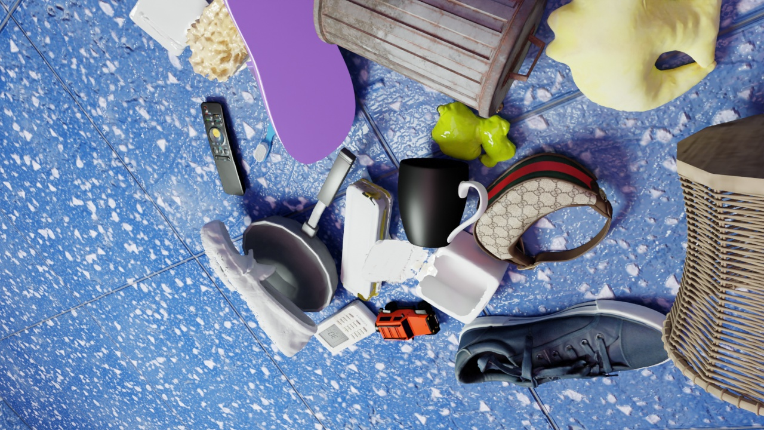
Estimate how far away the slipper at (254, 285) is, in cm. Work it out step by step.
Edge pixels: (205, 224), (306, 345)
Physical size parallel to the image plane ≈ 24.6 cm
Size in pixels = sqrt((306 - 205)^2 + (345 - 224)^2) = 158 px
Focal length ≈ 550 px
Distance = focal length * physical size / size in pixels = 550 * 24.6 / 158 = 85.6 cm
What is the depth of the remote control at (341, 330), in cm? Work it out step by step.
Edge pixels: (322, 344), (371, 311)
Physical size parallel to the image plane ≈ 10.1 cm
Size in pixels = sqrt((371 - 322)^2 + (344 - 311)^2) = 59 px
Distance = focal length * physical size / size in pixels = 550 * 10.1 / 59 = 94.2 cm
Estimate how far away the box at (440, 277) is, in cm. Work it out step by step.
Edge pixels: (376, 242), (493, 295)
Physical size parallel to the image plane ≈ 17.4 cm
Size in pixels = sqrt((493 - 376)^2 + (295 - 242)^2) = 128 px
Distance = focal length * physical size / size in pixels = 550 * 17.4 / 128 = 74.8 cm
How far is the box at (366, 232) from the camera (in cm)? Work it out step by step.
Edge pixels: (370, 180), (362, 300)
Physical size parallel to the image plane ≈ 17.2 cm
Size in pixels = sqrt((370 - 362)^2 + (300 - 180)^2) = 120 px
Distance = focal length * physical size / size in pixels = 550 * 17.2 / 120 = 78.8 cm
